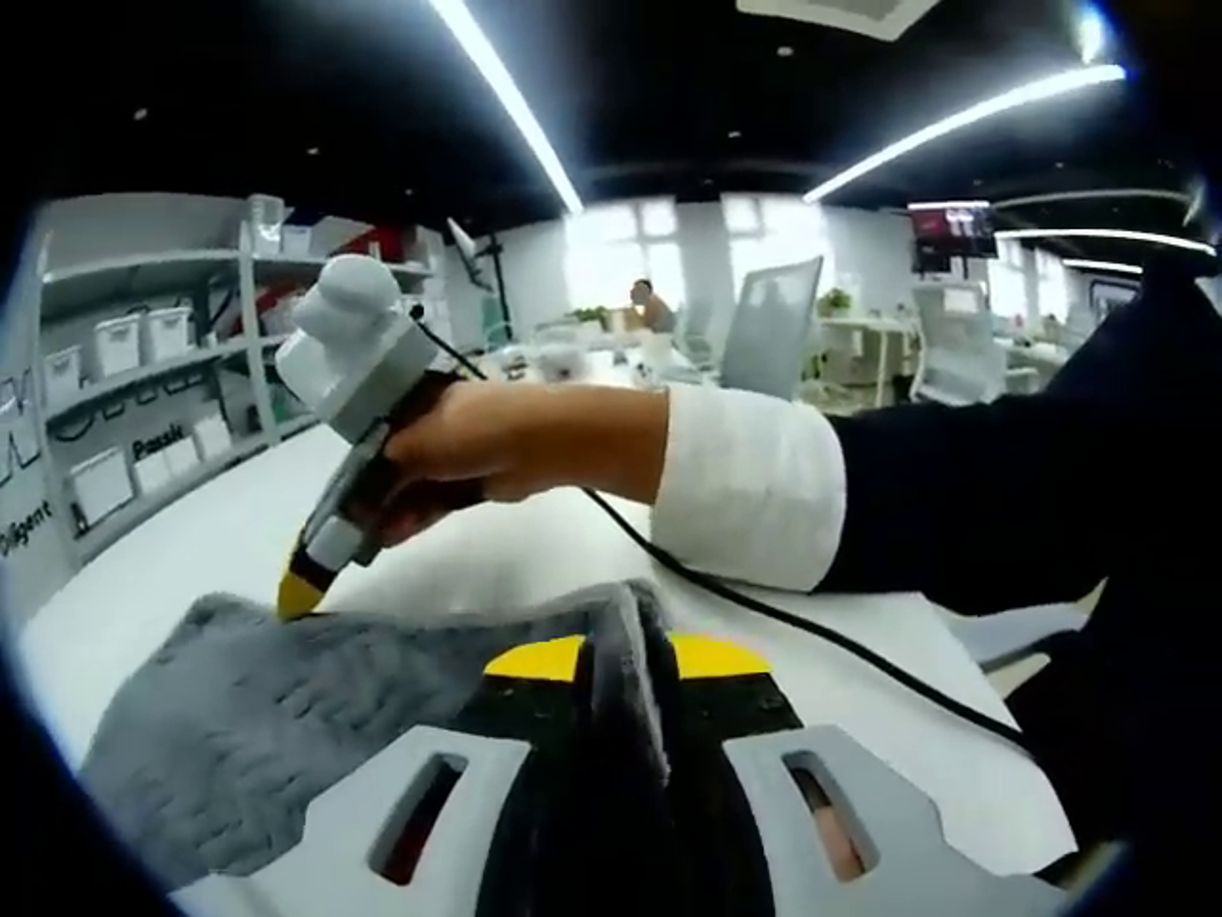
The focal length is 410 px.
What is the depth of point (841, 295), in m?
4.145
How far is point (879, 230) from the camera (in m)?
4.472
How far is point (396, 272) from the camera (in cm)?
329.0
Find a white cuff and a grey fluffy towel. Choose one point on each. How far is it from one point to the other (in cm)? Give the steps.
White cuff: pixel (749, 507), depth ≈ 17.3 cm
Grey fluffy towel: pixel (363, 677), depth ≈ 14.2 cm
Gap across the image ≈ 19.5 cm
Depth gap = 17.3 - 14.2 = 3.1 cm
Straight-line distance = sqrt(gap across the image^2 + depth gap^2) = sqrt(19.5^2 + 3.1^2) = 19.7 cm
